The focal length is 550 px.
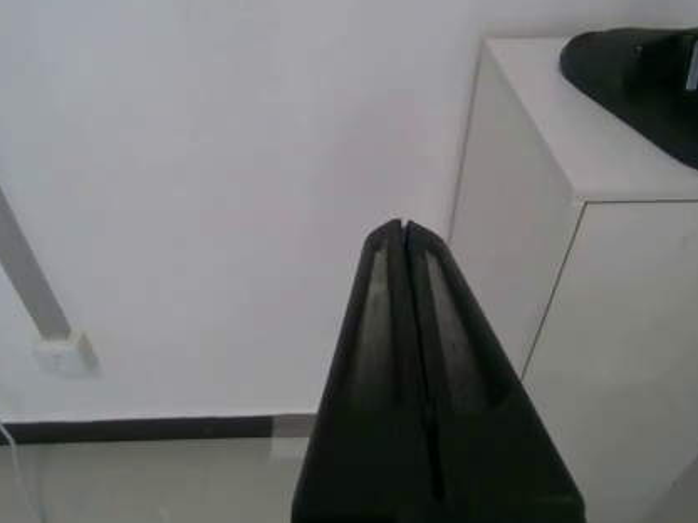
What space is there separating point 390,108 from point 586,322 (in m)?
0.306

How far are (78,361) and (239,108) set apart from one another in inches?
18.36

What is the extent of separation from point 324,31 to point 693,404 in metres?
0.512

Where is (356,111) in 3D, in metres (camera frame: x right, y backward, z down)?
(0.007, -0.586, -0.162)

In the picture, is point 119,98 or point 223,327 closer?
point 119,98

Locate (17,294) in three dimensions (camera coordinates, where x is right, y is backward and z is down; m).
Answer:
(-0.428, -0.702, 0.042)

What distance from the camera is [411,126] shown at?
0.600 metres

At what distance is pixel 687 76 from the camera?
0.392 metres

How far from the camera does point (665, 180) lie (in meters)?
0.342

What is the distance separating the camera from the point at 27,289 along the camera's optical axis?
703mm

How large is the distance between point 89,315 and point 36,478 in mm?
373

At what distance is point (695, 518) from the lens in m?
0.786

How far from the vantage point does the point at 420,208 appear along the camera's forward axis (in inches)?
26.36

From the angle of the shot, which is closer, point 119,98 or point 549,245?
point 549,245

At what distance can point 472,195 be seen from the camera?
58.6 cm

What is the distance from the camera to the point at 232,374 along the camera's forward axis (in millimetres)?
874

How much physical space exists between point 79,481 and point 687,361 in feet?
3.032

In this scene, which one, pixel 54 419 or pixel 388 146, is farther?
pixel 54 419

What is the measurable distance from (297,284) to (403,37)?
349 mm

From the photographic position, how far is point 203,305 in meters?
0.765

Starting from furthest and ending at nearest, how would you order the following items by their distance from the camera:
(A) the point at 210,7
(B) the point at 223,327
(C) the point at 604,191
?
(B) the point at 223,327, (A) the point at 210,7, (C) the point at 604,191

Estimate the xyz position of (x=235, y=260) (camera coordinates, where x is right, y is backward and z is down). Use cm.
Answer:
(-14.9, -71.2, -0.2)

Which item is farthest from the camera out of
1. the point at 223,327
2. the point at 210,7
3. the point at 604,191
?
the point at 223,327
